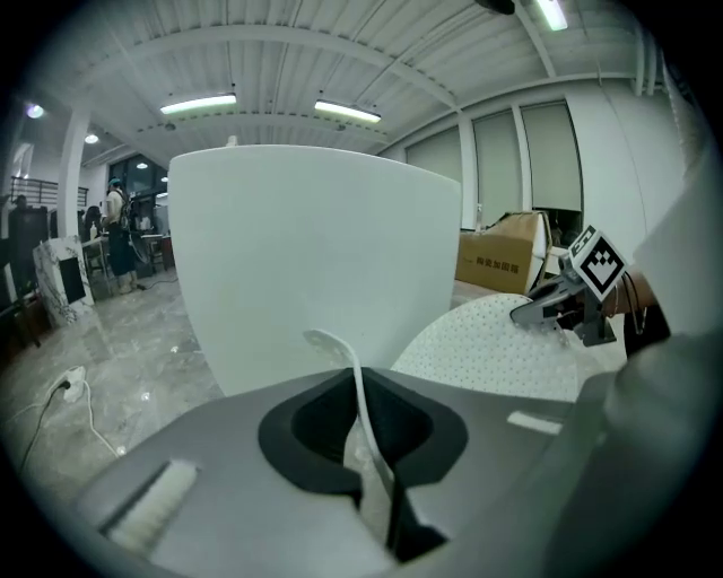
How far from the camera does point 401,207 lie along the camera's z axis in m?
0.360

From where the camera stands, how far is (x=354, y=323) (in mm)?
383

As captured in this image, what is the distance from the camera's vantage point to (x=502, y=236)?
1.068m

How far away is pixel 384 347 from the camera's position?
445 mm

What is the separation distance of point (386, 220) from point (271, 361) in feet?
1.292

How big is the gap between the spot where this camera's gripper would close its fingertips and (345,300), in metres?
0.252

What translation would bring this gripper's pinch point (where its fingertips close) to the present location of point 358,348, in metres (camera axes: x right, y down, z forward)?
(-0.003, 0.105, 0.298)

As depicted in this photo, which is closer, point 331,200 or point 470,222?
point 331,200

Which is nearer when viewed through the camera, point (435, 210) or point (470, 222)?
point (435, 210)

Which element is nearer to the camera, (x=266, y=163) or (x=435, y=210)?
(x=266, y=163)

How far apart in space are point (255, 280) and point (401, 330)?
0.377m

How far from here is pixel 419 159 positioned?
10.945 ft

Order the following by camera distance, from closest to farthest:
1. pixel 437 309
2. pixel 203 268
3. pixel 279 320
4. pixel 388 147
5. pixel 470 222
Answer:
1. pixel 203 268
2. pixel 279 320
3. pixel 437 309
4. pixel 470 222
5. pixel 388 147

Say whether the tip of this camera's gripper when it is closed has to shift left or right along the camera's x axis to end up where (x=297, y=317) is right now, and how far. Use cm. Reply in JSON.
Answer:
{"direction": "left", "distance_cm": 12.4}

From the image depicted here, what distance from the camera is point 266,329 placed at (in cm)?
30.2

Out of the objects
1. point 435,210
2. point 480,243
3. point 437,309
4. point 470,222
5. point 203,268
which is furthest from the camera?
point 470,222

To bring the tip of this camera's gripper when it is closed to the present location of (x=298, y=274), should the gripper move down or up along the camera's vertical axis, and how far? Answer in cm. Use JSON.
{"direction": "up", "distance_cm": 7.2}

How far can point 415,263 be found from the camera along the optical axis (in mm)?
418

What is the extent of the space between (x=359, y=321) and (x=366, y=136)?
15.679 feet

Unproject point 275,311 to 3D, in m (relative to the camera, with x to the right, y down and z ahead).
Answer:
(-0.153, 0.050, 0.302)

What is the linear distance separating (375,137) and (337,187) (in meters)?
4.750

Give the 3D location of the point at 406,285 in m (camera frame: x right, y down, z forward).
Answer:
(0.125, 0.001, 0.421)

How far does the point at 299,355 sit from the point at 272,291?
155 millimetres

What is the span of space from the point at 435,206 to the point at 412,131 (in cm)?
422.1

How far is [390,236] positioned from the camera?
0.367 m

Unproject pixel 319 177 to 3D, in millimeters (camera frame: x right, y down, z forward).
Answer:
(-67, -193, 274)

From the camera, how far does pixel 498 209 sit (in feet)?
7.483
